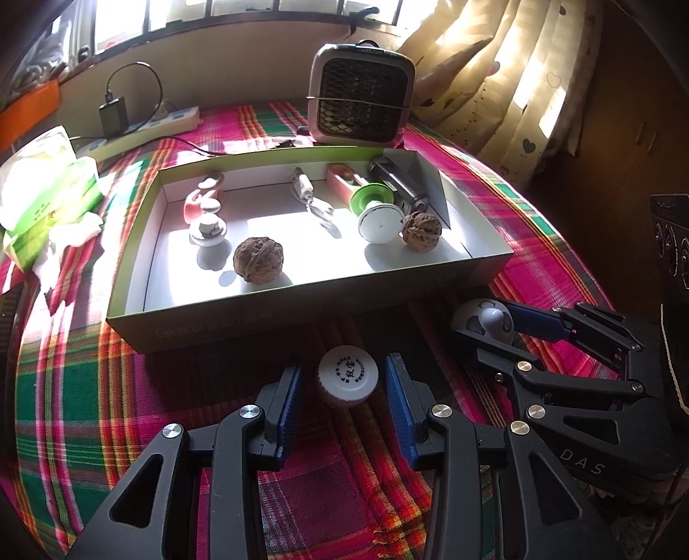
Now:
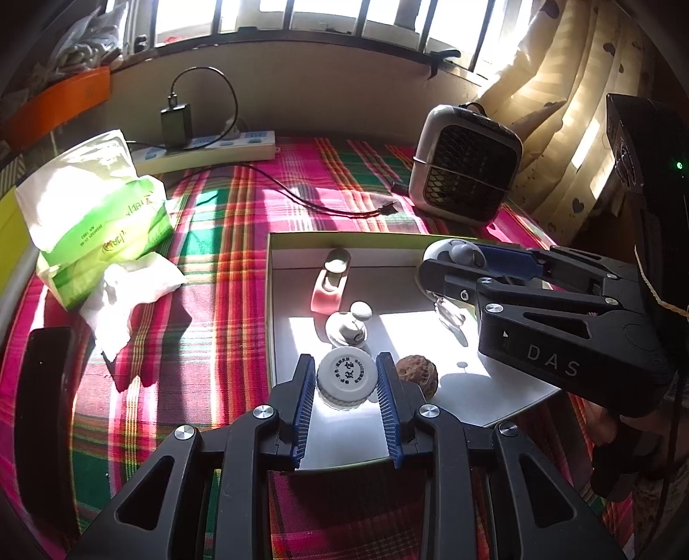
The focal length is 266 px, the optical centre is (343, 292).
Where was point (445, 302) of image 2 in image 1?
[314, 201]
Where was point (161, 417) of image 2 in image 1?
[73, 325]
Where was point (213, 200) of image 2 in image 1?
[138, 168]
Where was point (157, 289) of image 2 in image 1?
[84, 235]
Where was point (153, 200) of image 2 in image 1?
[86, 173]
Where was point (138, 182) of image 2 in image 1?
[76, 163]
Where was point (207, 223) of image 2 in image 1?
[129, 184]
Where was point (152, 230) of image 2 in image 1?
[85, 196]
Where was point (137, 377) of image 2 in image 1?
[63, 301]
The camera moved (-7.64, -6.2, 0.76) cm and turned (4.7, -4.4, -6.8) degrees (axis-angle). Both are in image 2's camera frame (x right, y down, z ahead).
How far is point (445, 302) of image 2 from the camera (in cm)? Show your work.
In image 1: (314, 201)
Lens distortion: small
Without the rotation = (314, 201) rotated by (-4.7, 4.4, 6.8) degrees = (344, 224)
Disparity in x = 344 - 445 = -101 px
Pixels from centre = 344 - 343 = 1 px
Depth = (focal length * move right - pixels from centre * move ahead) / disparity = (266 * (-7.64) - 1 * 0.76) / (-101) = (-2032.24 - 0.76) / (-101) = -2033 / (-101) = 20.1 cm
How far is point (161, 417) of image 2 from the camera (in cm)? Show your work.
In image 1: (73, 325)
Lens distortion: too large to triangulate
Estimated depth: about 11.5 cm
